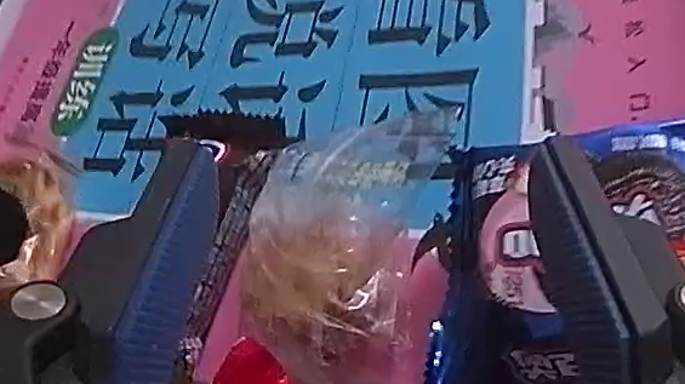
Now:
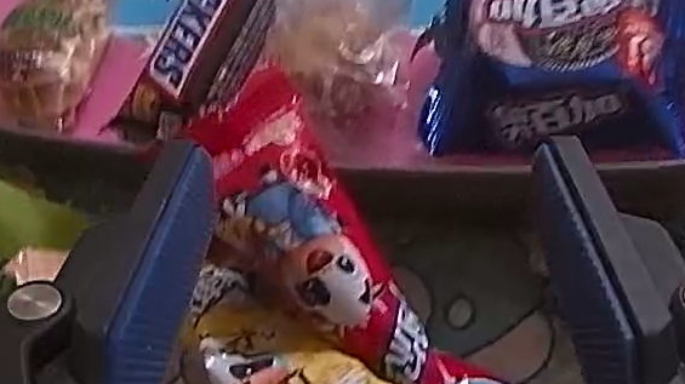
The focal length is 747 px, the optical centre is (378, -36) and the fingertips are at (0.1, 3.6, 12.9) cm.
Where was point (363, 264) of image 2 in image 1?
out of view
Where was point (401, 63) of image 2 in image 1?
[401, 291]
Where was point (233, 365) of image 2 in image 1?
out of view
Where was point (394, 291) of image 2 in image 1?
out of view
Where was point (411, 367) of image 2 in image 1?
out of view
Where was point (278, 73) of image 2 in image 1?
[258, 340]
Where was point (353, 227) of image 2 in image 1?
out of view
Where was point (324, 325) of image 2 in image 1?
out of view
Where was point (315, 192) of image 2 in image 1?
out of view
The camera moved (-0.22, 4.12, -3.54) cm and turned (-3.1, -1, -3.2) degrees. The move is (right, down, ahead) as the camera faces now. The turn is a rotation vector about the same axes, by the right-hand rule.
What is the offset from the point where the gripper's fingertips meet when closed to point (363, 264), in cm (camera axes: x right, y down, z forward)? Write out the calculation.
Match in image 1: out of view, so can't triangulate
Depth by eye ≈ 14.6 cm
Right of the camera ≈ -0.3 cm
Down from the camera ≈ 6.2 cm
From the fingertips = (right, down, depth) - fingertips = (-0.3, 6.2, 14.6) - (0.1, 3.6, 12.9) = (-0.4, 2.6, 1.7) cm
If I closed now, would that point be between the fingertips? no
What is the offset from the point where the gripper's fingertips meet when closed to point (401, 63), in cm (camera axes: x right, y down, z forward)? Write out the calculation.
Match in image 1: (401, 291)
Lens distortion: too large to triangulate
Depth by eye ≈ 19.2 cm
Right of the camera = (x - centre x) × depth / focal length = (401 - 378) × 19.2 / 747 = 0.6 cm
Down from the camera = (y - centre y) × depth / focal length = (63 - (-36)) × 19.2 / 747 = 2.5 cm
From the fingertips = (right, down, depth) - fingertips = (0.6, 2.5, 19.2) - (0.1, 3.6, 12.9) = (0.5, -1.1, 6.3) cm
If I closed now, would that point be between the fingertips? no
